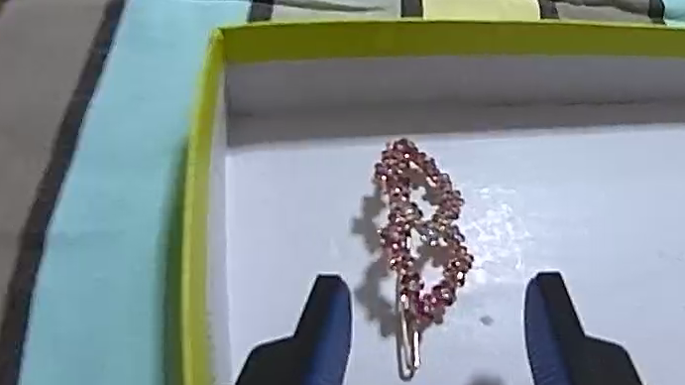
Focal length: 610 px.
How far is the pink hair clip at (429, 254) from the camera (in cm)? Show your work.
Actual span ≈ 2.2 cm
Edge pixels: (386, 262), (469, 248)
Span in pixels = √((469 - 386)² + (262 - 248)²) = 84 px
Depth = focal length · actual span / span in pixels = 610 · 2.2 / 84 = 16.0 cm
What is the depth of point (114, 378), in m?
0.118
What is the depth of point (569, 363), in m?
0.087
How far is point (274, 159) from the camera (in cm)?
16.1
